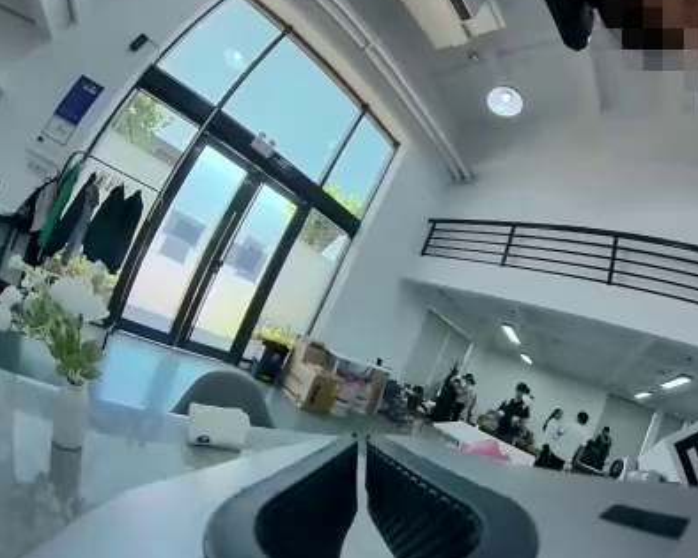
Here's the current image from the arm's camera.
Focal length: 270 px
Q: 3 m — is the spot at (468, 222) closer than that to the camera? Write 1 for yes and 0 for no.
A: 0
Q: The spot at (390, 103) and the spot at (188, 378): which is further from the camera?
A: the spot at (390, 103)
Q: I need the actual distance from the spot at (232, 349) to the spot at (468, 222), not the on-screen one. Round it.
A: approx. 4.2 m
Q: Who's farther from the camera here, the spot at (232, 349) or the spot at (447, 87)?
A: the spot at (447, 87)
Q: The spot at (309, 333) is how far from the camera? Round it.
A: approx. 4.0 m
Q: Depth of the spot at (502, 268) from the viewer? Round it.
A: approx. 3.7 m
